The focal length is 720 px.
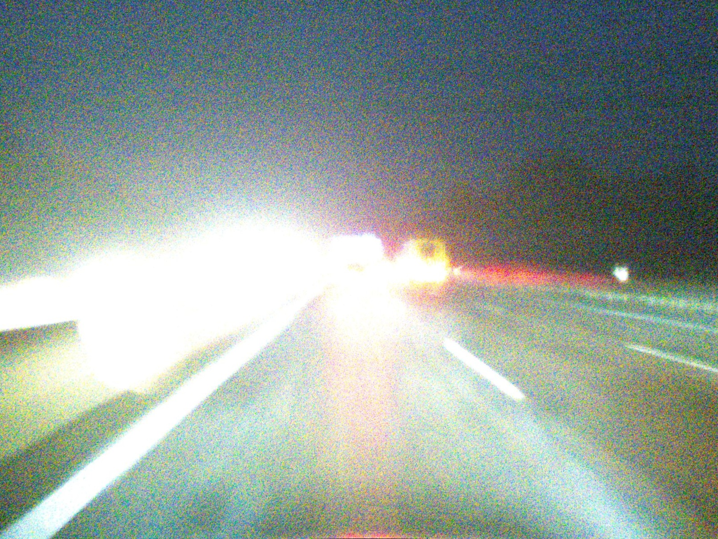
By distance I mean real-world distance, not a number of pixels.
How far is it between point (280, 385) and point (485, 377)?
9.55 ft

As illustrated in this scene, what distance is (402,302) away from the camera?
95.2 ft

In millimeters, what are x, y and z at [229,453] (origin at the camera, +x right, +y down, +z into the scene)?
(-1062, 1445, 5990)

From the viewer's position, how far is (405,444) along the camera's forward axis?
630 centimetres

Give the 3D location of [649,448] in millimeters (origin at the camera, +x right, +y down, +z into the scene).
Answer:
(2540, 1488, 6320)

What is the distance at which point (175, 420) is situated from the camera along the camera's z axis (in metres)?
7.31

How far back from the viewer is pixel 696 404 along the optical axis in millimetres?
8302

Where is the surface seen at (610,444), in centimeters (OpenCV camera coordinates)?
(222, 147, 640)

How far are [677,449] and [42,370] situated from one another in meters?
5.80

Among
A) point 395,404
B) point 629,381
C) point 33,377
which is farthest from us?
point 629,381

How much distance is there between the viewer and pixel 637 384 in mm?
9703

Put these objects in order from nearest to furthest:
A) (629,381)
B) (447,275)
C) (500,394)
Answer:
(500,394) → (629,381) → (447,275)

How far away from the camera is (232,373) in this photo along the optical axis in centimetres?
1062

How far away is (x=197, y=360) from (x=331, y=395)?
3.97 m

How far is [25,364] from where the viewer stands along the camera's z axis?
21.7ft

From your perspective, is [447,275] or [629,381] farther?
[447,275]

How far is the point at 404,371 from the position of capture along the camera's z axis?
35.4ft

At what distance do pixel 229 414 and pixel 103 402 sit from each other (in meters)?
1.53

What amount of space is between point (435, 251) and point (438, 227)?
2224 mm

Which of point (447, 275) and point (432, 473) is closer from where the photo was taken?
point (432, 473)

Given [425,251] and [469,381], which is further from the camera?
[425,251]

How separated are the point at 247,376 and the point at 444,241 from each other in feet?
199

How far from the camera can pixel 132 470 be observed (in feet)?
18.4
